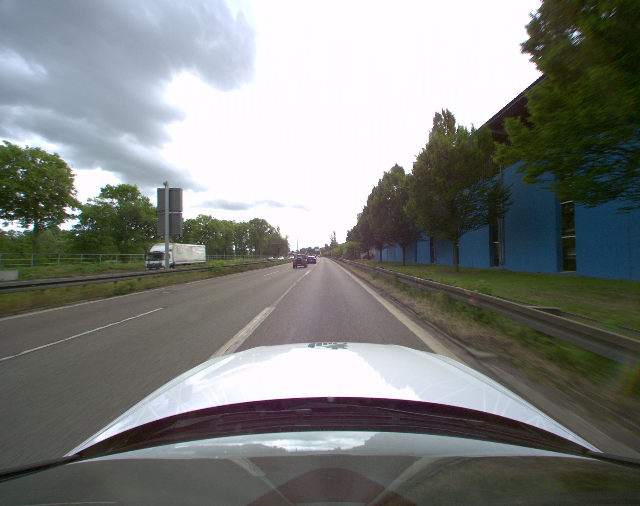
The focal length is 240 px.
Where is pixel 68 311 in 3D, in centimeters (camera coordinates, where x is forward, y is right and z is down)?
(711, -761, 175)

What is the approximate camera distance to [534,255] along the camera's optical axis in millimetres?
17723

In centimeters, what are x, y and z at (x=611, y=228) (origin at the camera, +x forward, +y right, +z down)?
(1287, 1541, -122)

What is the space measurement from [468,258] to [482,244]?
8.93 feet

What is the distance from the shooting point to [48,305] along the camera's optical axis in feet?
25.2

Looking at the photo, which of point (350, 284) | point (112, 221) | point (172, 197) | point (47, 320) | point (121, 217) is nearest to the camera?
point (47, 320)

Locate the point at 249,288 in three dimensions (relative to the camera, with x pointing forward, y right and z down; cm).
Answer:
(1142, -358, 173)

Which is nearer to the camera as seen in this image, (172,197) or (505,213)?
(172,197)

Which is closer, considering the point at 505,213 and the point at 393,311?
the point at 393,311

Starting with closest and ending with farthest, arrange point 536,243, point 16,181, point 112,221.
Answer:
point 536,243, point 16,181, point 112,221

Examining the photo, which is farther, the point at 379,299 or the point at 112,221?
the point at 112,221

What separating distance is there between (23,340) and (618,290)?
1688 centimetres

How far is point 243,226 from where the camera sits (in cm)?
7955

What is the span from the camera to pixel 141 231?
3639 cm

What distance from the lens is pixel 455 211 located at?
19385mm

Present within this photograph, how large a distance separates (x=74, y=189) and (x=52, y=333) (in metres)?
31.0

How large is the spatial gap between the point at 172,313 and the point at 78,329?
5.85 feet

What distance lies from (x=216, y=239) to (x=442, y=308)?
2614 inches

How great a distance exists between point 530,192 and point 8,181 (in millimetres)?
44678

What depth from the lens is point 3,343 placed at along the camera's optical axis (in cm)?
440

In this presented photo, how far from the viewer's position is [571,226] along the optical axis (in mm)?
16590

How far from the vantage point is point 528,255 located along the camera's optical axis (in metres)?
18.2

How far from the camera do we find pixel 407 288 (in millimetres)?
8190
